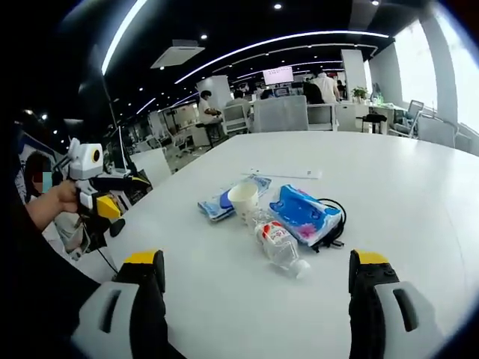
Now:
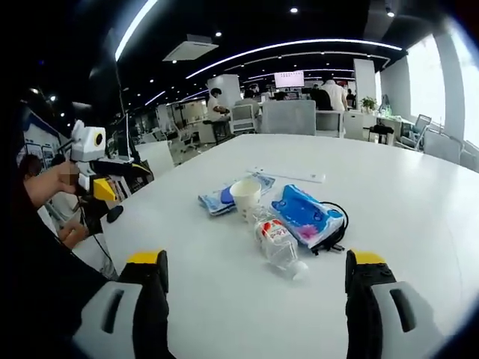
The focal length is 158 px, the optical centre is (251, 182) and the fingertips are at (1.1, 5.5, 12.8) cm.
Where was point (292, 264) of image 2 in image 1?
[294, 263]
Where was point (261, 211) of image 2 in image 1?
[260, 214]
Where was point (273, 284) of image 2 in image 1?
[275, 284]
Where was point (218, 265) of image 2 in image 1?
[223, 269]
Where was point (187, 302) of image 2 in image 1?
[190, 305]
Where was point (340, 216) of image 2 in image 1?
[337, 212]
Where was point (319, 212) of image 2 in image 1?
[317, 211]
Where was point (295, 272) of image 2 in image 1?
[297, 271]
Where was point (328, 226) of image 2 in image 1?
[327, 224]
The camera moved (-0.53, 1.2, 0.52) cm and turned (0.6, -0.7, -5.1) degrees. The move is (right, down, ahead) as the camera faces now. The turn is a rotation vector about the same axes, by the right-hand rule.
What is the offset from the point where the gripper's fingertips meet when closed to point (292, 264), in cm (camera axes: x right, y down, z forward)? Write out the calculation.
In image 1: (294, 263)
Lens distortion: too large to triangulate
Estimated depth ≈ 24.0 cm
Right of the camera ≈ 7.1 cm
Down from the camera ≈ 14.2 cm
From the fingertips = (right, down, depth) − fingertips = (7.1, 14.2, 24.0) − (1.1, 5.5, 12.8) = (6.0, 8.7, 11.2) cm
Between the fingers? no
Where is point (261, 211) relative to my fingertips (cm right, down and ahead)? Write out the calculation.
In image 1: (260, 214)
Lens distortion: small
With the camera's turn undone = (260, 214) rotated by (-0.6, 0.7, 5.1) degrees = (259, 217)
Disparity in y = 217 − 211 = 6 px, too small to triangulate
Estimated depth ≈ 33.8 cm
Right of the camera = (x − centre x) × depth / focal length = (261 − 251) × 33.8 / 158 = 2.1 cm
Down from the camera = (y − centre y) × depth / focal length = (211 − 182) × 33.8 / 158 = 6.2 cm
From the fingertips = (right, down, depth) − fingertips = (2.1, 6.2, 33.8) − (1.1, 5.5, 12.8) = (1.0, 0.7, 21.0) cm
Between the fingers? no
